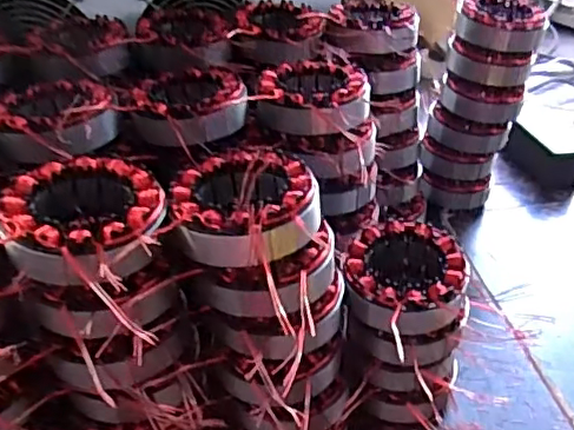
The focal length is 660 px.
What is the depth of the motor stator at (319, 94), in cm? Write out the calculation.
Edges: (254, 101), (370, 97)
Actual span ≈ 9.3 cm
Span in the image = √((370 - 254)² + (101 - 97)²) = 116 px
Distance = focal length × actual span / span in the image = 660 × 9.3 / 116 = 52.9 cm
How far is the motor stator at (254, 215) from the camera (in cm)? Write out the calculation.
Edges: (169, 207), (321, 207)
Actual span ≈ 9.0 cm
Span in the image = 321 - 169 = 152 px
Distance = focal length × actual span / span in the image = 660 × 9.0 / 152 = 39.1 cm
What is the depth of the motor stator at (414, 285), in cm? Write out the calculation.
Edges: (344, 274), (470, 274)
Actual span ≈ 8.9 cm
Span in the image = 470 - 344 = 126 px
Distance = focal length × actual span / span in the image = 660 × 8.9 / 126 = 46.6 cm
